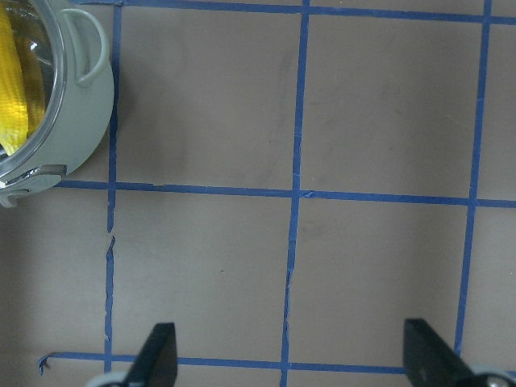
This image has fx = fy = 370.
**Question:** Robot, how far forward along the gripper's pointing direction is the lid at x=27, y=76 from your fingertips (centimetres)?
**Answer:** 29 cm

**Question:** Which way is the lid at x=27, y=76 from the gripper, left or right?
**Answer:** left

